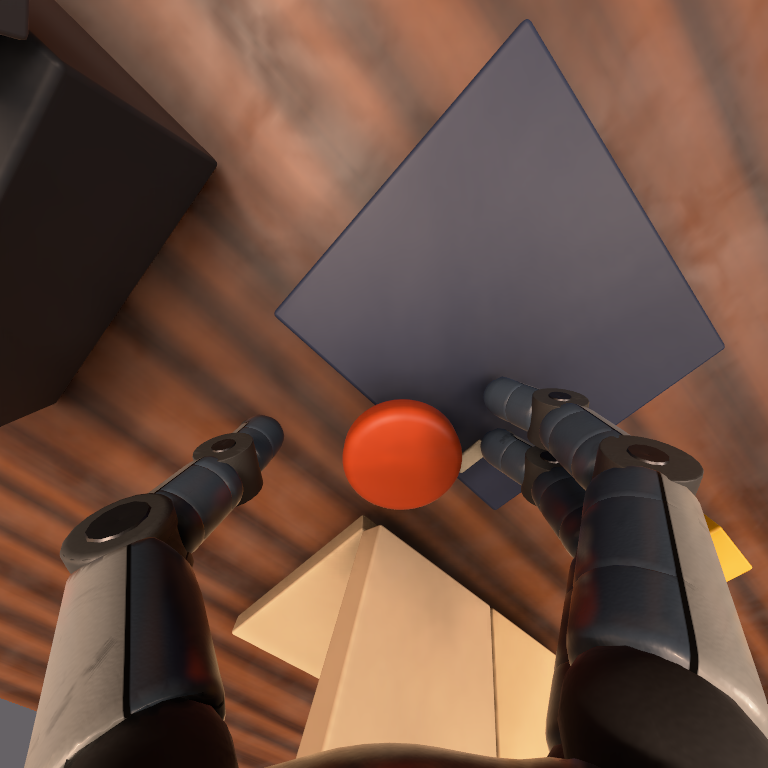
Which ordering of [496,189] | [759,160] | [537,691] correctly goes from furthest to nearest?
[537,691] → [759,160] → [496,189]

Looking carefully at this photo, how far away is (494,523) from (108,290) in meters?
0.28

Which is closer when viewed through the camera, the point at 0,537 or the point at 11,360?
the point at 11,360

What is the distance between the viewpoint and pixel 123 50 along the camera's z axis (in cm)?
13.3

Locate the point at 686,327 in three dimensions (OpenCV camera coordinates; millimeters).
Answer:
(120, -22, 121)

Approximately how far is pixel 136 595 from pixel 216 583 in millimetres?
257

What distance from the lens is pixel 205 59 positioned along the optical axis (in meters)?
0.14

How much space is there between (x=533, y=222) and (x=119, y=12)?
0.635 feet

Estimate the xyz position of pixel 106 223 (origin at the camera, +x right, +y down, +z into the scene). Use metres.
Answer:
(-0.109, -0.063, 0.120)

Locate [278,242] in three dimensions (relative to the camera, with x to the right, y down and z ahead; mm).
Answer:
(-56, -75, 162)

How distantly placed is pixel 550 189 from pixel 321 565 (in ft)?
0.84

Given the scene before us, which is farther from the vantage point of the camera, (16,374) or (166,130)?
(16,374)

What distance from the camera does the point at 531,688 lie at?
21.9cm

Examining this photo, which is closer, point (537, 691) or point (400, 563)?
point (400, 563)

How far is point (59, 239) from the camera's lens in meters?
0.11

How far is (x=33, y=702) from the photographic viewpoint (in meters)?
0.31

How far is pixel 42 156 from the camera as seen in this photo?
0.281ft

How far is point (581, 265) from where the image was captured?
0.367 feet

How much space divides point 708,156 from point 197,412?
0.31 meters

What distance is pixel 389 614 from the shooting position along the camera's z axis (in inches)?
6.84

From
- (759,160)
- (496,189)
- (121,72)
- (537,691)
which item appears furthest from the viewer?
(537,691)

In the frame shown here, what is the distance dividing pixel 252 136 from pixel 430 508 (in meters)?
0.25

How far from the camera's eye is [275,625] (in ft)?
0.82
